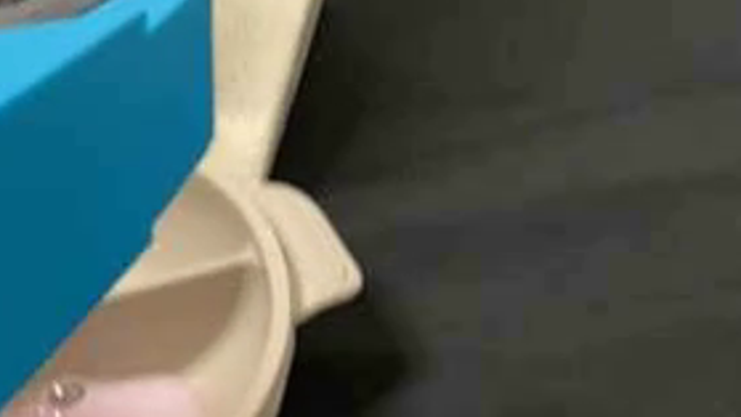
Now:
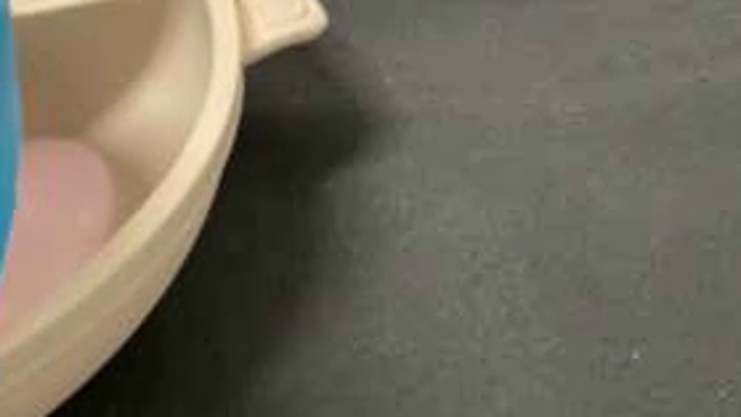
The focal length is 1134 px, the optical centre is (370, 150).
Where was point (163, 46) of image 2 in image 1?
[239, 308]
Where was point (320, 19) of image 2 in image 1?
[357, 281]
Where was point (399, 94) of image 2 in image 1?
[431, 332]
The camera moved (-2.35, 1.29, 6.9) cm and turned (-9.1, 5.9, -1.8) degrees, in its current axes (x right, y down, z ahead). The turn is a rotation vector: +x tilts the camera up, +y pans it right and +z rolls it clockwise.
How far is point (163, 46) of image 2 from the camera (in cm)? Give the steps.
Same point in image 1: (239, 308)
Lens distortion: small
With the camera's turn undone = (239, 308) rotated by (9.1, -5.9, 1.8) degrees = (118, 122)
Disparity in y = 122 - 46 = 76 px
Pixels from centre = 122 - 150 = -28 px
Depth = (focal length × move down - pixels from centre × move ahead) / disparity = (1134 × 1.29 - (-28) × 6.9) / 76 = (1462.86 - (-193.2)) / 76 = 1656.06 / 76 = 21.8 cm
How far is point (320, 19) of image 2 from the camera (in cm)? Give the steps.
Same point in image 1: (357, 281)
Lens distortion: small
With the camera's turn undone = (357, 281) rotated by (9.1, -5.9, 1.8) degrees = (239, 98)
Disparity in x = 239 - 320 = -81 px
Pixels from centre = 239 - 370 = -131 px
Depth = (focal length × move right - pixels from centre × move ahead) / disparity = (1134 × (-2.35) - (-131) × 6.9) / (-81) = (-2664.9 - (-903.9)) / (-81) = -1761 / (-81) = 21.7 cm
